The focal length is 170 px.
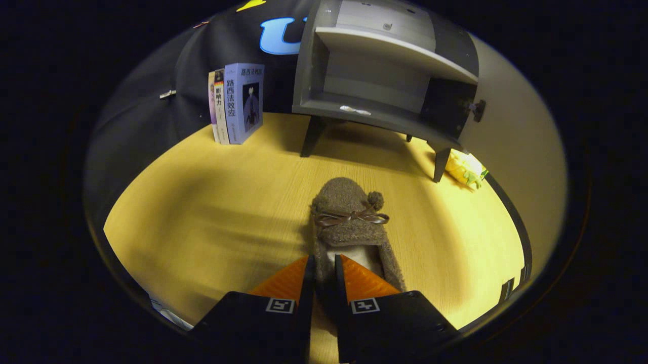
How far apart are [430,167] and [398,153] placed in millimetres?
103

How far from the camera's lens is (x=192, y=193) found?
224 mm

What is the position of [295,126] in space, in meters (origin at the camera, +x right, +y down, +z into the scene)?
(-0.103, -0.229, 0.492)

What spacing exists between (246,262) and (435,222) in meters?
0.297

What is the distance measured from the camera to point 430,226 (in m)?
0.236

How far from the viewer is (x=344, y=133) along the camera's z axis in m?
0.485

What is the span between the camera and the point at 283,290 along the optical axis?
85mm

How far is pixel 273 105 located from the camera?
0.570m

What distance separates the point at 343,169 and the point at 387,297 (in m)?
0.288

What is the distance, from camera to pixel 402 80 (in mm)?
390

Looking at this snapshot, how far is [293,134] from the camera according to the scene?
1.446 ft

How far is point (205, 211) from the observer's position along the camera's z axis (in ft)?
0.671

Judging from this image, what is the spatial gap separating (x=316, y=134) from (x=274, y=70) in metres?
0.438

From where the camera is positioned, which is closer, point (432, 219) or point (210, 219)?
point (210, 219)

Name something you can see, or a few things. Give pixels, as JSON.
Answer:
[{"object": "fuzzy brown slipper", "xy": [349, 222]}]

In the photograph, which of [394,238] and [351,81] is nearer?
[394,238]

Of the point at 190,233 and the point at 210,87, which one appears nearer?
the point at 190,233

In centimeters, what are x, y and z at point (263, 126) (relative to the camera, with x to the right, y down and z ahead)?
(-21.1, -23.5, 47.9)
